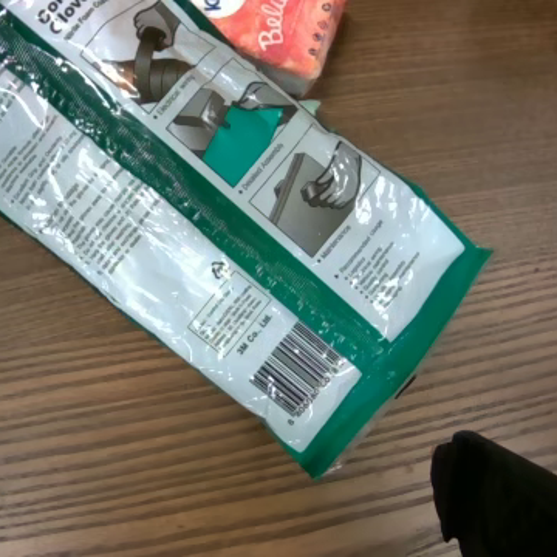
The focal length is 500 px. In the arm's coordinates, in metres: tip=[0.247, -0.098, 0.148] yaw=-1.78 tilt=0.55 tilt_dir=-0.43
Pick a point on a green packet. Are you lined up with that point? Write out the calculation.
Green packet: at (283, 260)
Spot straight below the gripper: (162, 369)
Error right in the image: about 0.050 m
Error up in the image: about 0.052 m
Image right, in the arm's axes = (cos(yaw), sin(yaw)) = (cos(-1.78), sin(-1.78)) = (-0.208, -0.978)
Image up, in the arm's axes = (-sin(yaw), cos(yaw)) = (0.978, -0.208)
Move = error right * image right + error up * image up = 0.050 * (-0.208, -0.978) + 0.052 * (0.978, -0.208) = (0.040, -0.060) m
Target = tip + move = (0.247, -0.098) + (0.040, -0.060) = (0.287, -0.158) m
Length of the move = sqrt(0.040^2 + (-0.060)^2) = 0.072 m
Lined up (within 0.02 m)? 0.072 >= 0.02, so no
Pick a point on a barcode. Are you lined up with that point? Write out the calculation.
Barcode: at (300, 369)
Spot straight below the gripper: (162, 369)
Error right in the image: about 0.062 m
Error up in the image: about 0.004 m
Image right, in the arm's axes = (cos(yaw), sin(yaw)) = (cos(-1.78), sin(-1.78)) = (-0.208, -0.978)
Image up, in the arm's axes = (-sin(yaw), cos(yaw)) = (0.978, -0.208)
Move = error right * image right + error up * image up = 0.062 * (-0.208, -0.978) + 0.004 * (0.978, -0.208) = (-0.009, -0.061) m
Target = tip + move = (0.247, -0.098) + (-0.009, -0.061) = (0.238, -0.159) m
Length of the move = sqrt((-0.009)^2 + (-0.061)^2) = 0.062 m
Lined up (within 0.02 m)? 0.062 >= 0.02, so no
